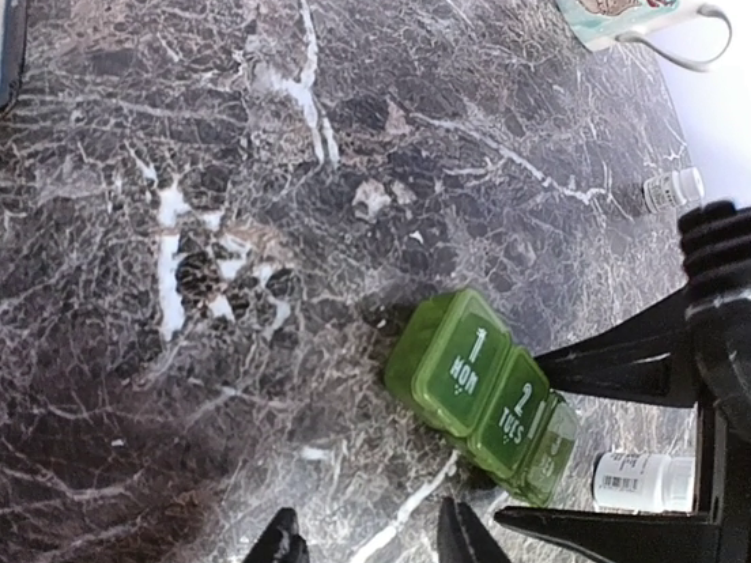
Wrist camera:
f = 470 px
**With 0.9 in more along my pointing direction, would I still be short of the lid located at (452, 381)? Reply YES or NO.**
YES.

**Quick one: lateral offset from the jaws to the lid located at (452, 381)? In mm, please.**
22 mm right to line up with the lid located at (452, 381).

